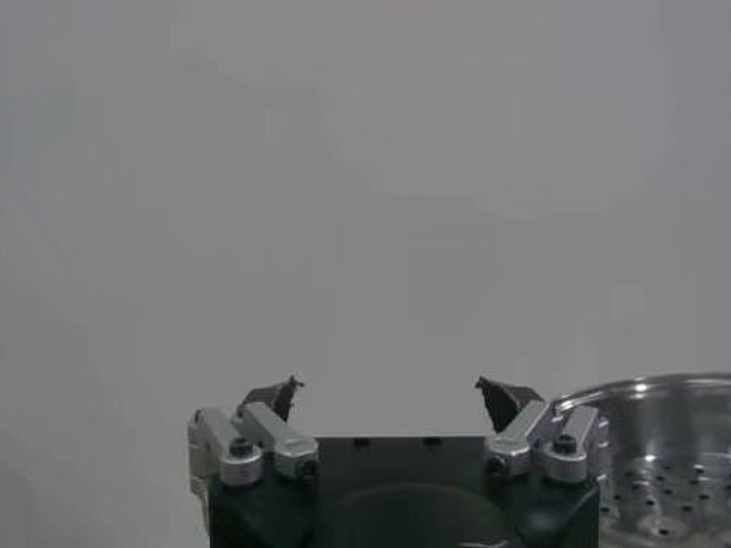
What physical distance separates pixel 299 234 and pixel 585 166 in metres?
0.367

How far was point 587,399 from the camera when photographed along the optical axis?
0.446 m

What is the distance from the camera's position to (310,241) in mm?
619

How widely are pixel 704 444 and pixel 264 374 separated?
0.478m

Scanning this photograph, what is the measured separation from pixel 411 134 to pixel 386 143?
3.3cm

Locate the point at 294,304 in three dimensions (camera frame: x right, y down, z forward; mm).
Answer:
(-92, 39, 628)

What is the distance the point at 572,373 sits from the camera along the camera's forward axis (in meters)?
0.640

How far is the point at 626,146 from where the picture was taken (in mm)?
606

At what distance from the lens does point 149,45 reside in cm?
59.2

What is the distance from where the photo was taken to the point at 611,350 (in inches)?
25.05

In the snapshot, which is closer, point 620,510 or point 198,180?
point 620,510

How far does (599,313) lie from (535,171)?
0.200 metres

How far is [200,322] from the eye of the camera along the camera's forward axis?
0.630m

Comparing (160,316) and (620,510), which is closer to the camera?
(620,510)

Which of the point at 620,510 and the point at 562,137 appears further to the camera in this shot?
the point at 562,137

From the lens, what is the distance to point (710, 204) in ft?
2.012

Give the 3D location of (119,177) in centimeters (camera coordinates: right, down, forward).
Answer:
(-30.8, -12.0, 60.9)

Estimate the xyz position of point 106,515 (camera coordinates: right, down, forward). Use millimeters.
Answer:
(-355, 331, 661)

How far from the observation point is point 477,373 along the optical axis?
2.096 ft

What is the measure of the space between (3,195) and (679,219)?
2.800 feet

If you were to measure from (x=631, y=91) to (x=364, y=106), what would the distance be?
12.97 inches
